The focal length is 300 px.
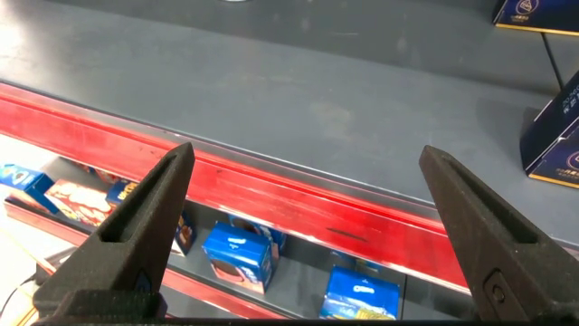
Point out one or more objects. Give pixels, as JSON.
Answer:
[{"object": "red lip", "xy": [270, 189]}]

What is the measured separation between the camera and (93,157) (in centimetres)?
23.4

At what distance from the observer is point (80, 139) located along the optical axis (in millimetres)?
237
